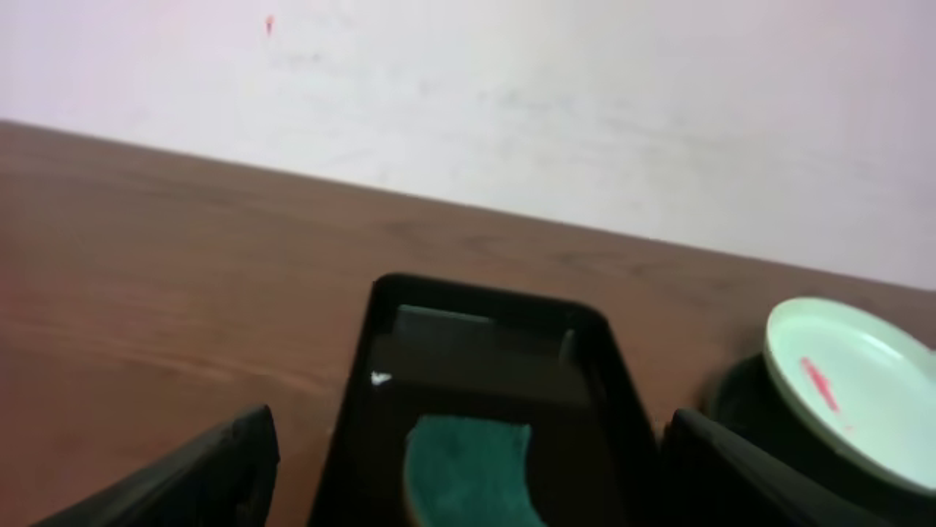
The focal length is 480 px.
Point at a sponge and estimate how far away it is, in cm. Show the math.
Location: (465, 453)
Opposite edges: (404, 471), (524, 471)
Size in the image = 524 - 404 = 120 px
Actual size ≈ 6.9 cm
Depth = focal length · actual size / size in the image = 480 · 6.9 / 120 = 27.6 cm
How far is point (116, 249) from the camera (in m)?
0.390
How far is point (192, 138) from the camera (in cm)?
56.5
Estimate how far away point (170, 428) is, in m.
0.265
